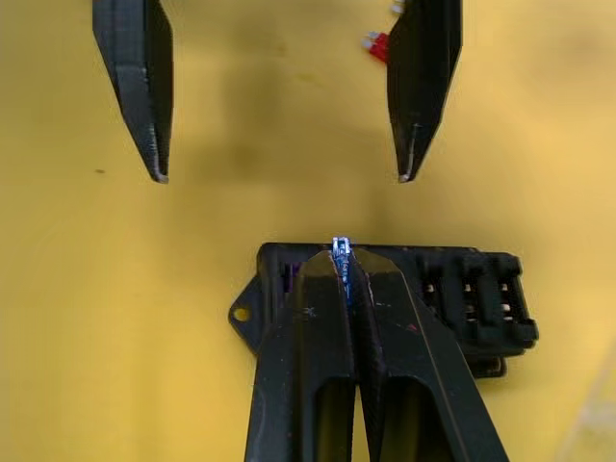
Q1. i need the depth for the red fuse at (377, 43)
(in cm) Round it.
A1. 20

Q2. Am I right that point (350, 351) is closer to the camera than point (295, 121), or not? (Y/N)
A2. Y

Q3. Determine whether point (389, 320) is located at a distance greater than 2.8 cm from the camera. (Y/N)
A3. Y

